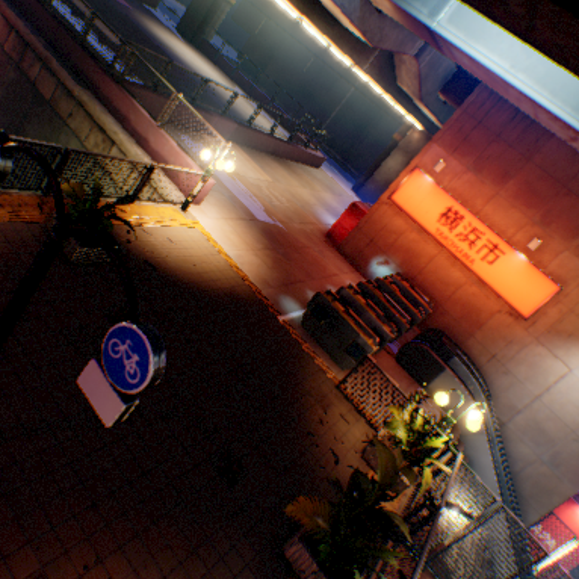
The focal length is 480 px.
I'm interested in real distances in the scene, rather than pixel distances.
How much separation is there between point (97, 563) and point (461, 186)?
17.0 meters

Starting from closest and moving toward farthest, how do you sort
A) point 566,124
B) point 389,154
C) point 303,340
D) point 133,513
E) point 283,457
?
point 133,513 → point 283,457 → point 566,124 → point 303,340 → point 389,154

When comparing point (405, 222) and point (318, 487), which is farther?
point (405, 222)

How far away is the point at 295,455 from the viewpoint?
9.20m

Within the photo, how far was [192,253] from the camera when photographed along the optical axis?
40.4 feet

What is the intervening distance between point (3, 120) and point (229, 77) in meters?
24.1

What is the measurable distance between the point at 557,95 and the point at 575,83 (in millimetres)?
384

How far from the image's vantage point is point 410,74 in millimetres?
19471

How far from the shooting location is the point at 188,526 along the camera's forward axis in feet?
22.0

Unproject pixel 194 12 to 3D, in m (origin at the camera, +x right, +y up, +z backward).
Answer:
(-8.08, 23.49, -38.68)

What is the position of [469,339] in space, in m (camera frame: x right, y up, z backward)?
(6.79, -1.80, -18.97)

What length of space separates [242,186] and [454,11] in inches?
404

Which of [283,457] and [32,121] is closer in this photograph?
[283,457]

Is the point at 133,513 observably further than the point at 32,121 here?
No

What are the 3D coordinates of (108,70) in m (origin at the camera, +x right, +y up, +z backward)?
(-6.18, 7.49, -15.59)

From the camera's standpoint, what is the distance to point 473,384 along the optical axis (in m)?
16.7

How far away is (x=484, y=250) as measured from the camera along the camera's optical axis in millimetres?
18182

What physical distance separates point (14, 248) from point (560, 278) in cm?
1694

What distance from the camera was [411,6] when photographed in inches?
446

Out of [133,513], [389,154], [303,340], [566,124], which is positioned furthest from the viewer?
[389,154]

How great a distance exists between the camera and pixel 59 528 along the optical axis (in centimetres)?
559

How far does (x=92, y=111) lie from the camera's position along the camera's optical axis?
15.5m

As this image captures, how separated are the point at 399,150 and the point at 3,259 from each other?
28844mm
